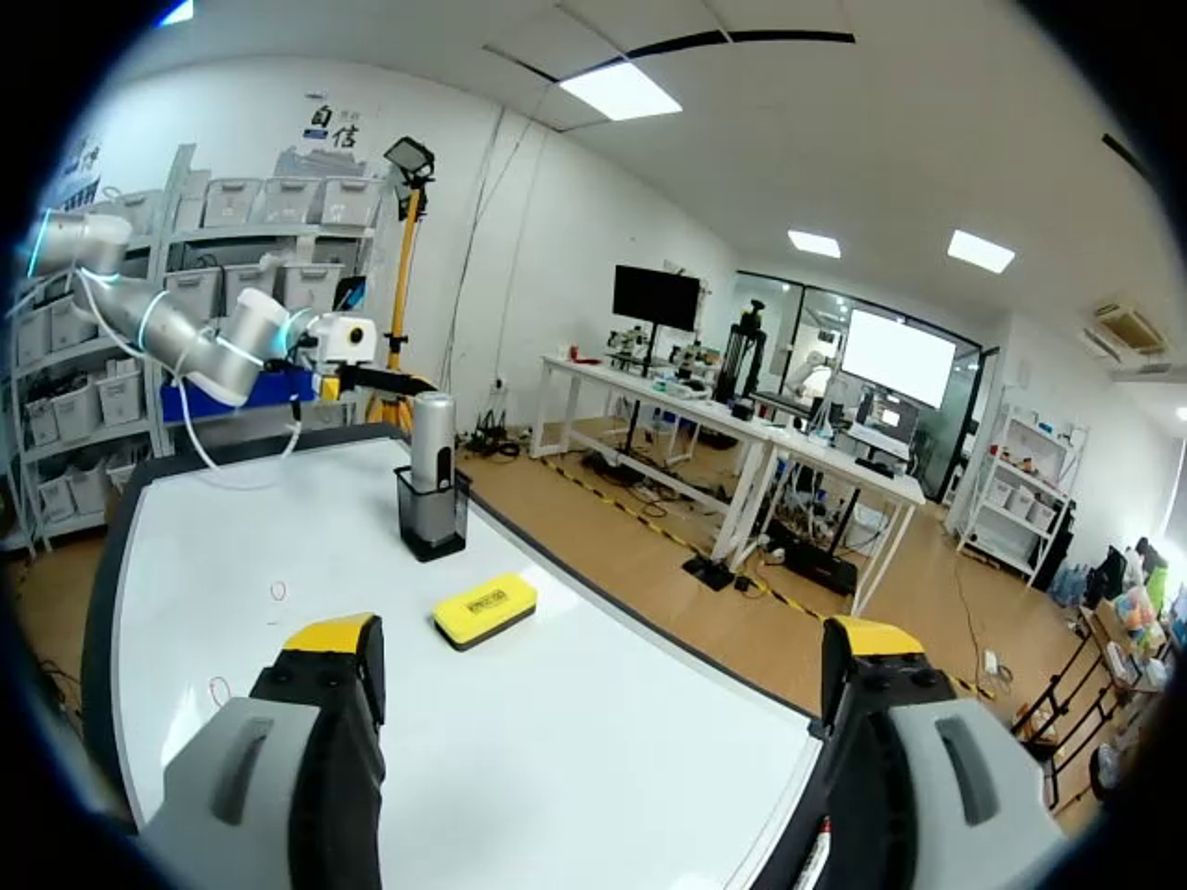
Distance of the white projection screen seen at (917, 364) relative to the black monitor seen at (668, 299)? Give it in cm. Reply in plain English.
It comes to 156.2cm.
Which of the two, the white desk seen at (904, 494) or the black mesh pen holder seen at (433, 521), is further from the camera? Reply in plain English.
Farther: the white desk
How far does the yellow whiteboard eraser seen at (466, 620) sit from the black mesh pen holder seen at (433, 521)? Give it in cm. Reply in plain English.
My estimate is 13.9cm.
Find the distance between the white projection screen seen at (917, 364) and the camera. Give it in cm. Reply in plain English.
Somewhere near 146.1cm.
